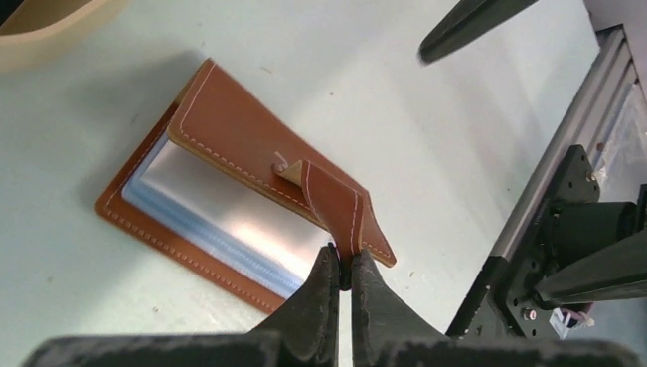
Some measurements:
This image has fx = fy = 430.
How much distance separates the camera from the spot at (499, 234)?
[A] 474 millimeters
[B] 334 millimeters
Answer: [B]
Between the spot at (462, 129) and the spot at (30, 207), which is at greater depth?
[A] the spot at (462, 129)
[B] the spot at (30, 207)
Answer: [A]
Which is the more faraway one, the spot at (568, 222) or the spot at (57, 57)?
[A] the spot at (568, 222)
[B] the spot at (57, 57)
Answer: [A]
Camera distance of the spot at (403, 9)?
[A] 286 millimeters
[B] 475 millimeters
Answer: [A]
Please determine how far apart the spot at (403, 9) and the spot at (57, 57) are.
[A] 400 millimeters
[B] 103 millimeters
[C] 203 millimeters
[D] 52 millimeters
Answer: [C]
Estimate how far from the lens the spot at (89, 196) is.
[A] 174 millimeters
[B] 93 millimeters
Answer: [A]
